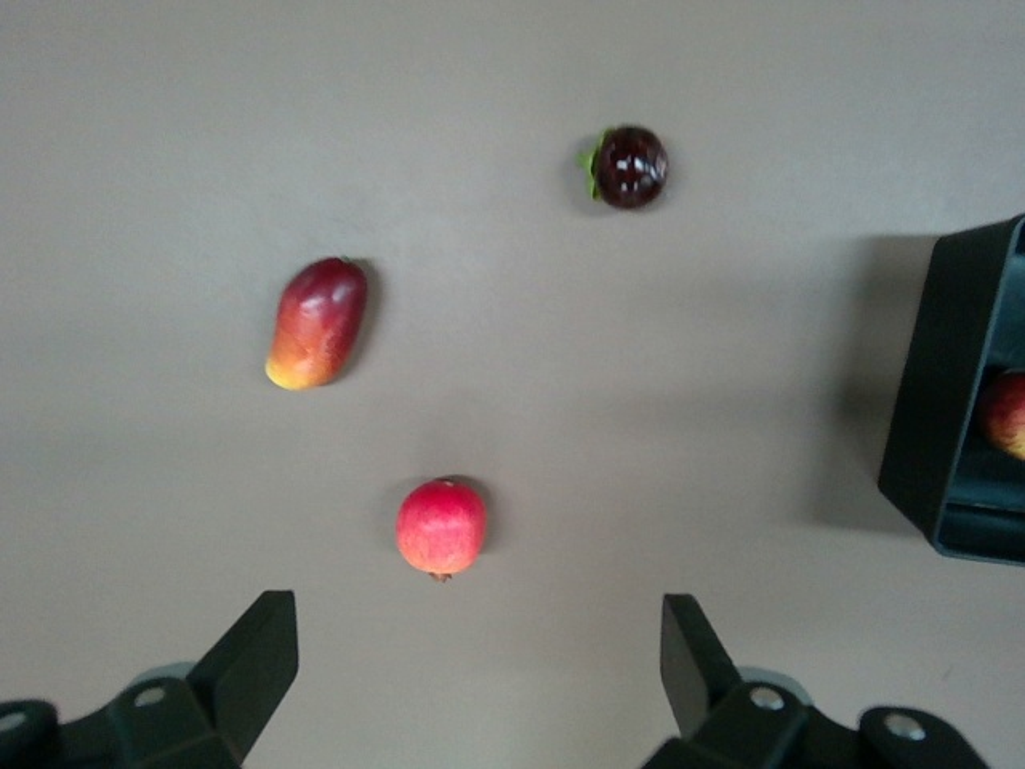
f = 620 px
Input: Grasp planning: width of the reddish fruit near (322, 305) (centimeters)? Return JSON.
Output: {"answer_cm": 6.3}
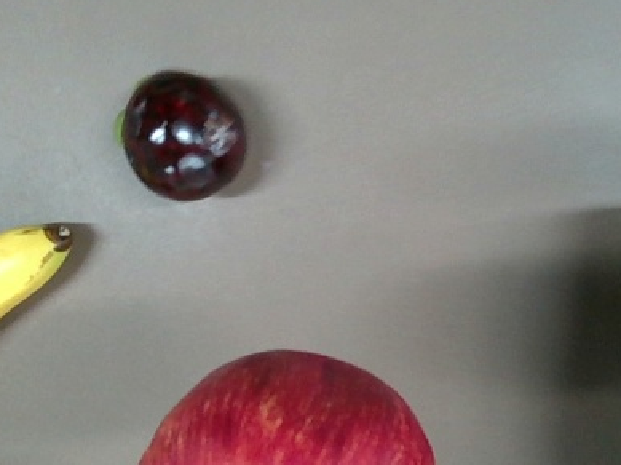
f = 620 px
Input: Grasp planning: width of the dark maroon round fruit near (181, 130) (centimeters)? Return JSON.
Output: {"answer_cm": 5.9}
